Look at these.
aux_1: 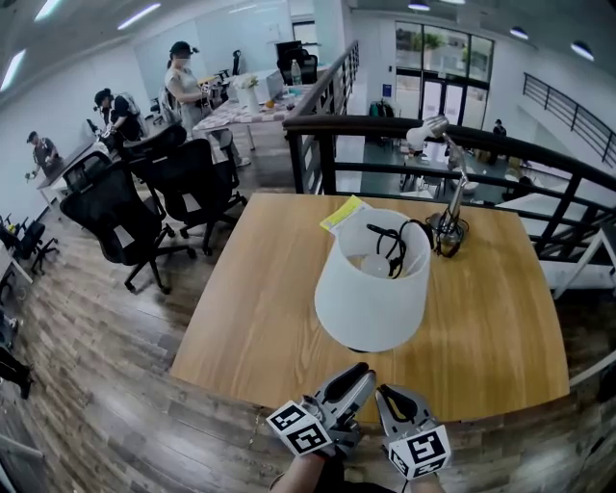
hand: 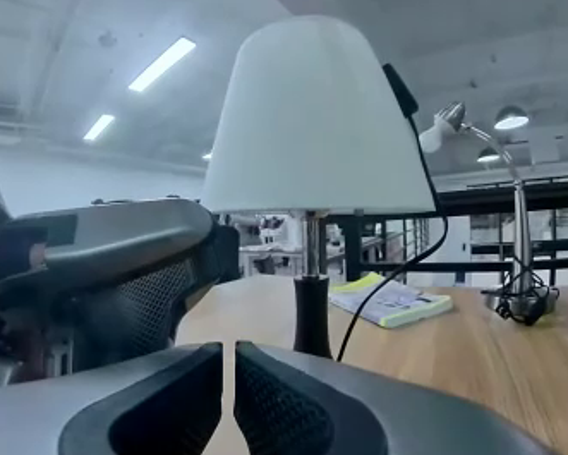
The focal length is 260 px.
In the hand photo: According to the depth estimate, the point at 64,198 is 4.0 m from the camera.
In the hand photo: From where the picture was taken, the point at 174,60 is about 2.3 m away.
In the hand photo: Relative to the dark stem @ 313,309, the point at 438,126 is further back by 0.3 m.
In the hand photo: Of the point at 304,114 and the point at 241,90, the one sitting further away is the point at 241,90.
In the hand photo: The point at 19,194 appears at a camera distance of 3.4 m.
